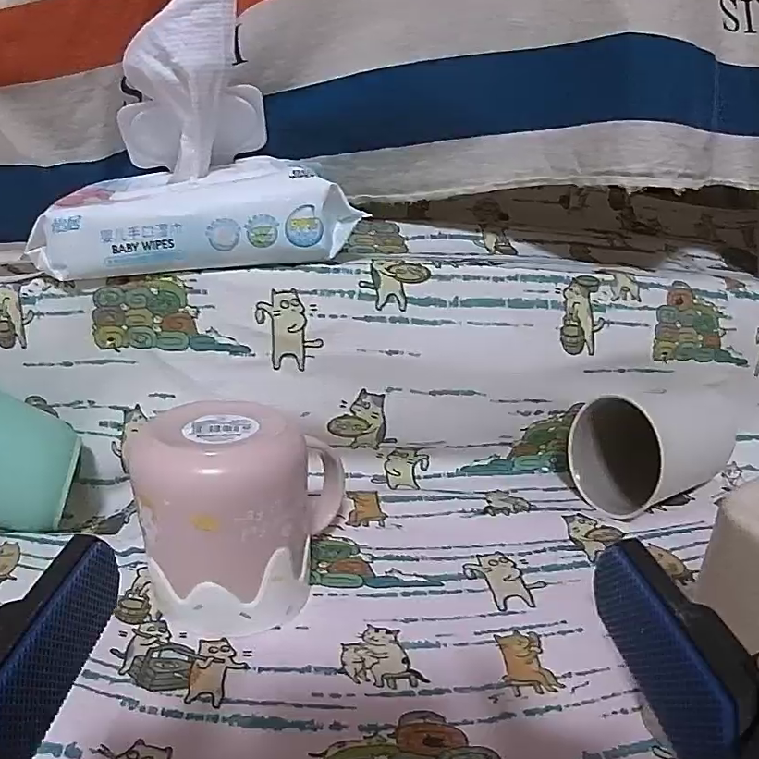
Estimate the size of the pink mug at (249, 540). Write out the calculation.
Physical size ≈ 11.1 cm
Endpoints: (220, 401), (268, 629)
Size in the image = √((268 - 220)² + (629 - 401)²) = 233 px
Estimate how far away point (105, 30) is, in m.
0.33
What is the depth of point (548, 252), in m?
0.44
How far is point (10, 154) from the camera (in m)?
0.35
